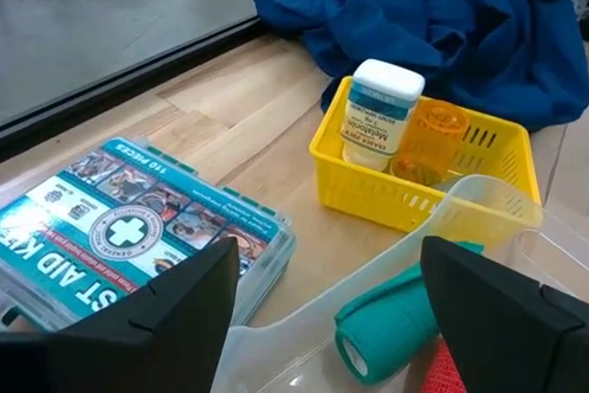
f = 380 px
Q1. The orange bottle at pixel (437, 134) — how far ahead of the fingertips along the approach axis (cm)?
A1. approximately 19.2 centimeters

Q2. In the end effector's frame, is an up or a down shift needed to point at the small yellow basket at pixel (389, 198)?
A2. down

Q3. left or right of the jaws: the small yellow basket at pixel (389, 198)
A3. right

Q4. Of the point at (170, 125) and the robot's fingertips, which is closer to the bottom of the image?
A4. the robot's fingertips

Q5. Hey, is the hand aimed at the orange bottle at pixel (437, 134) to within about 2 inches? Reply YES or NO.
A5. NO

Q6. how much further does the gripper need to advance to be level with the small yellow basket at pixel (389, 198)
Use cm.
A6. approximately 14.3 centimeters

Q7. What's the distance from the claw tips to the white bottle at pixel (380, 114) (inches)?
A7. approximately 7.2 inches

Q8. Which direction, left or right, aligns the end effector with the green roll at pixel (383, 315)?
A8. right

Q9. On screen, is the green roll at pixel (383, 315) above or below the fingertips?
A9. below

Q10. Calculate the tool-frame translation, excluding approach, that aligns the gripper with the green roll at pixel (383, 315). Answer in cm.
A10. right 3.5 centimeters, then down 7.9 centimeters

